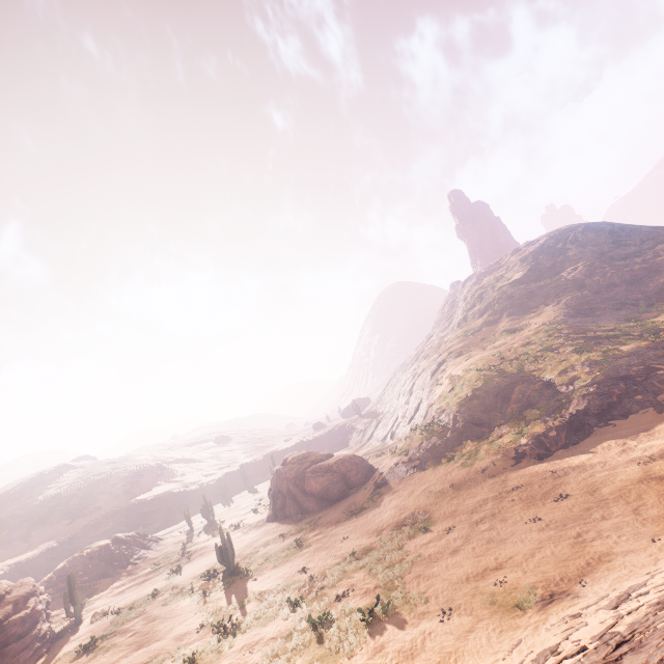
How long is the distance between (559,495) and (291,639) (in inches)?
515

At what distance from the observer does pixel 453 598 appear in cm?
1148

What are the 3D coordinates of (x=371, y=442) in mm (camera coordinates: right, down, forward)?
(6685, 18492, 55562)

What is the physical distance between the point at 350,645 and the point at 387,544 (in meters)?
6.93

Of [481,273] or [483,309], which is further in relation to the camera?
[481,273]

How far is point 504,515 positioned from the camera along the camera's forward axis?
51.4 feet

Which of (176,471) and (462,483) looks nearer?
(462,483)

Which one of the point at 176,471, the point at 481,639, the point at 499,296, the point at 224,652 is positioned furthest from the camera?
the point at 176,471

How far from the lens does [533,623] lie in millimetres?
9000

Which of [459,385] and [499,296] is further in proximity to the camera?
[499,296]

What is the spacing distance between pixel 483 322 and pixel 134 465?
8130cm

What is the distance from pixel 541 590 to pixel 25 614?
2949 cm

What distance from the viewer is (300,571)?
18.2m

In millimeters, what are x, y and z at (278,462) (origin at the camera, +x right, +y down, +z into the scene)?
(-11688, 28483, 72625)

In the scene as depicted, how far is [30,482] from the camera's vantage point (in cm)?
7344

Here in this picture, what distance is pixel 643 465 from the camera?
15.4m

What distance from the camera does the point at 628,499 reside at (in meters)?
13.2

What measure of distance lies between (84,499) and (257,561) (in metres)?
62.1

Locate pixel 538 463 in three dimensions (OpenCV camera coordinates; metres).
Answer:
(12.46, 7.90, 19.98)

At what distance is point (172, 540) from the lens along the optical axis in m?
40.4

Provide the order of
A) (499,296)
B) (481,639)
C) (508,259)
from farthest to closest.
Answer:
(508,259)
(499,296)
(481,639)

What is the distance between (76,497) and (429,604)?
77.8 m

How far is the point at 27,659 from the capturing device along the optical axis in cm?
1944
